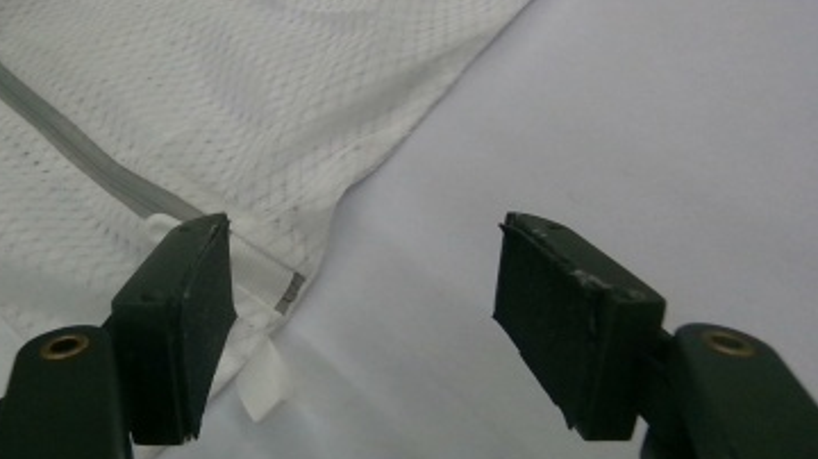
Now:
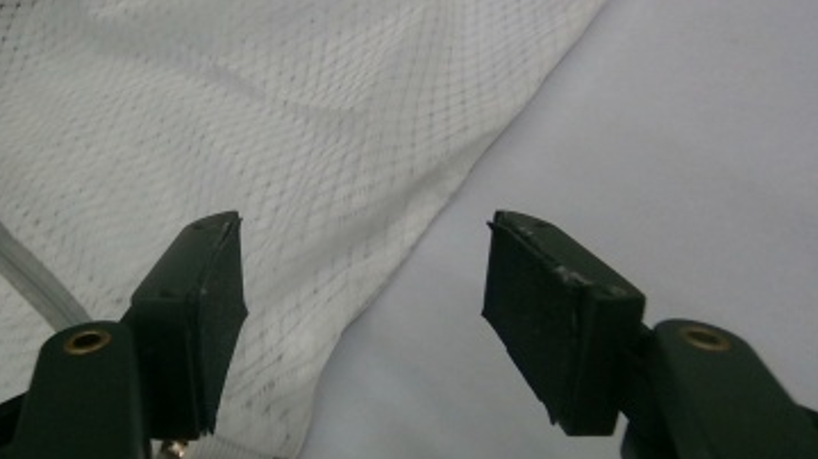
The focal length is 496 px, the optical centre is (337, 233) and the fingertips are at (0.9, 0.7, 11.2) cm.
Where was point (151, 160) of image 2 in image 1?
[182, 57]
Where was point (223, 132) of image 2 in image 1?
[248, 34]
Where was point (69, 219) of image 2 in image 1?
[110, 98]
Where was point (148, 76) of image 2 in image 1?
out of view
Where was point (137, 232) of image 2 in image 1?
[172, 111]
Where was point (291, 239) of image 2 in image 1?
[309, 114]
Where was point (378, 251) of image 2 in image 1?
[383, 129]
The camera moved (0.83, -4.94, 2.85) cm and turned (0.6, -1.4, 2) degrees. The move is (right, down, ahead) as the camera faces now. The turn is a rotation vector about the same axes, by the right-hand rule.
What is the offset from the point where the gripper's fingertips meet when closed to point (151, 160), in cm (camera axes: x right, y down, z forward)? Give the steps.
In image 1: (182, 57)
Lens distortion: small
Without the rotation = (182, 57) rotated by (-0.6, 1.4, -2) degrees = (190, 69)
Parallax in y = 69 - 160 = -91 px
Pixels from centre = 69 - 233 = -164 px
Depth = (focal length * move down - pixels from centre * move ahead) / parallax = (496 * (-4.94) - (-164) * 2.85) / (-91) = (-2450.24 - (-467.4)) / (-91) = -1982.84 / (-91) = 21.8 cm
Right of the camera = (x - centre x) * depth / focal length = (151 - 337) * 21.8 / 496 = -8.2 cm
Down from the camera = (y - centre y) * depth / focal length = (160 - 233) * 21.8 / 496 = -3.2 cm
From the fingertips = (right, down, depth) - fingertips = (-8.2, -3.2, 21.8) - (0.9, 0.7, 11.2) = (-9.1, -3.9, 10.6) cm
Between the fingers? no
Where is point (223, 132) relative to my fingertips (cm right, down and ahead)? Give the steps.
In image 1: (248, 34)
Lens distortion: small
Without the rotation = (248, 34) rotated by (-0.6, 1.4, -2) degrees = (254, 44)
Parallax in y = 44 - 132 = -88 px
Pixels from centre = 44 - 233 = -189 px
Depth = (focal length * move down - pixels from centre * move ahead) / parallax = (496 * (-4.94) - (-189) * 2.85) / (-88) = (-2450.24 - (-538.65)) / (-88) = -1911.59 / (-88) = 21.7 cm
Right of the camera = (x - centre x) * depth / focal length = (223 - 337) * 21.7 / 496 = -5.0 cm
Down from the camera = (y - centre y) * depth / focal length = (132 - 233) * 21.7 / 496 = -4.4 cm
From the fingertips = (right, down, depth) - fingertips = (-5.0, -4.4, 21.7) - (0.9, 0.7, 11.2) = (-5.9, -5.1, 10.5) cm
Between the fingers? no
